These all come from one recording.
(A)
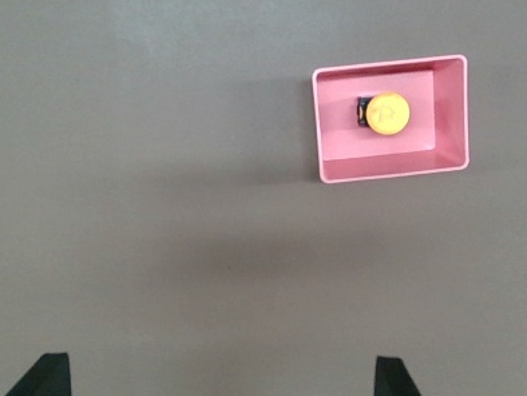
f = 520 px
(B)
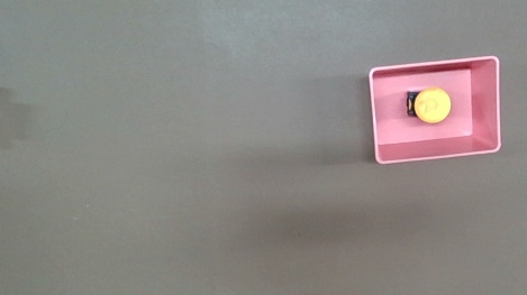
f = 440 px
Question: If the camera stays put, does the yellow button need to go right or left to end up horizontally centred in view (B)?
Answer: Left

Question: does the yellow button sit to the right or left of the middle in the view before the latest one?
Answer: Right

